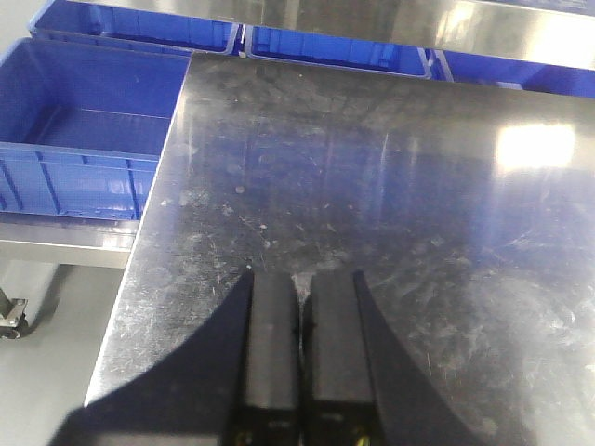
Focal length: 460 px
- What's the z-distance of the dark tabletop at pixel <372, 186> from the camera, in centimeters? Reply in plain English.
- That's 41.1 centimetres.
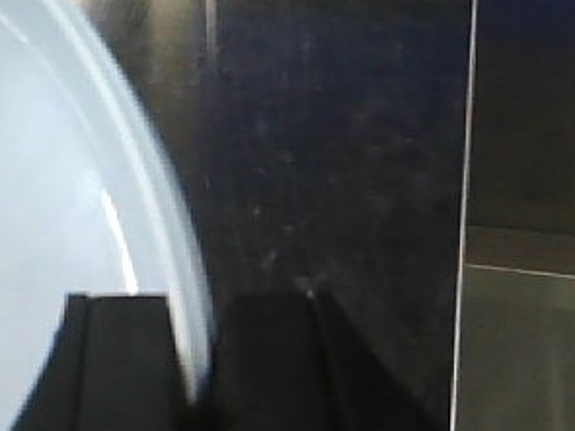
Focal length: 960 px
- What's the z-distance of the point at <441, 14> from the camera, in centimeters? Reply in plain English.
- That's 45.1 centimetres.
